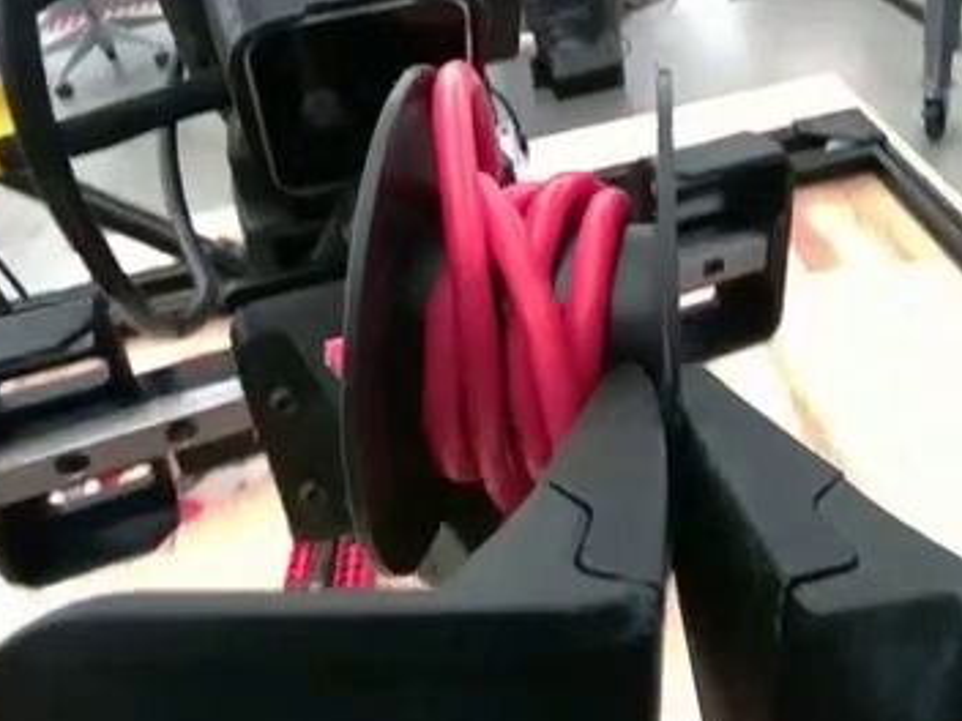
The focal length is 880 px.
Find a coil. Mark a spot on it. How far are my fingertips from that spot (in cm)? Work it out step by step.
Where the fingertips would meet: pixel (652, 413), depth ≈ 10.9 cm
Coil: pixel (515, 312), depth ≈ 10.4 cm
Forward = object depth - fingertip depth = 10.4 - 10.9 = -0.5 cm
Right of the fingertips ≈ -1.7 cm
Down from the fingertips ≈ -1.3 cm
Distance = √(forward² + right² + down²) = √((-0.5)² + (-1.7)² + (-1.3)²) = 2.2 cm
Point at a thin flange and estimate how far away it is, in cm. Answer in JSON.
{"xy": [660, 337], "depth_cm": 10.3}
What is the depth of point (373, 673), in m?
0.034
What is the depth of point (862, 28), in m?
2.967
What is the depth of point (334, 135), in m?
0.179
